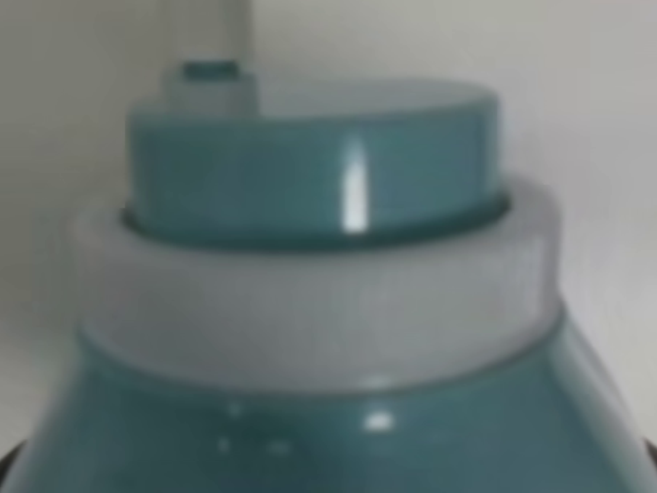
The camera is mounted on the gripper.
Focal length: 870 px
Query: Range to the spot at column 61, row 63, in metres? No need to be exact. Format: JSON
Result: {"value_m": 0.17}
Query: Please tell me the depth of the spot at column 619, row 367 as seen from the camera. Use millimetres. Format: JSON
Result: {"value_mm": 187}
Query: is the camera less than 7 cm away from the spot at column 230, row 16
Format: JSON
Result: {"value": false}
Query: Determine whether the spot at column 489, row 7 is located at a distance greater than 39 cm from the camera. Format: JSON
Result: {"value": false}
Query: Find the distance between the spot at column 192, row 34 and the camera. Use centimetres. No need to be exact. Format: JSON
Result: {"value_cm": 17}
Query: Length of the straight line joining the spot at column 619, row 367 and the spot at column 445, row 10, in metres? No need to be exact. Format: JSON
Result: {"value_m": 0.08}
